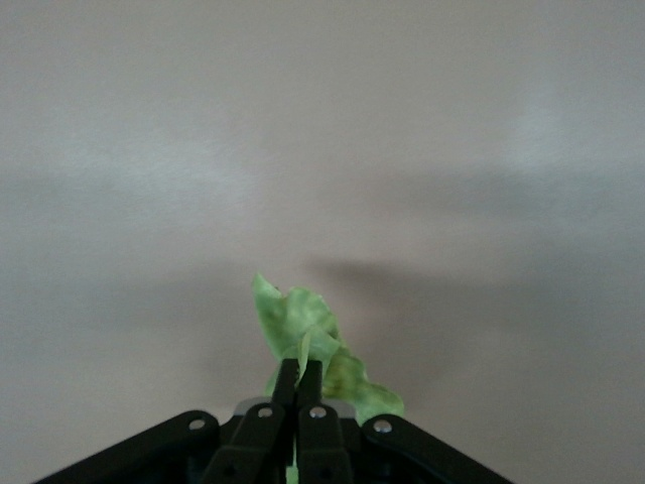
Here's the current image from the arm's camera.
How far away does the point at (307, 280) sit from the point where this was shot, in centimeters? Reply in plain English.

From the viewpoint of this photo, the point at (307, 280) is 29.6 centimetres away.

What depth would a depth sensor at the camera report for the leaf, in centimeters? Reply in plain English.

The leaf is at a depth of 15.9 centimetres.

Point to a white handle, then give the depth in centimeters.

I can't answer that: there isn't a white handle in the photo.

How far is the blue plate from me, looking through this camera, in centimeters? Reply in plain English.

I don't see any blue plate in this image.

Depth to the point at (44, 198), please. (Unit: centimeters) Reply in plain English.

The estimated depth of the point at (44, 198) from the camera is 29.2 centimetres.

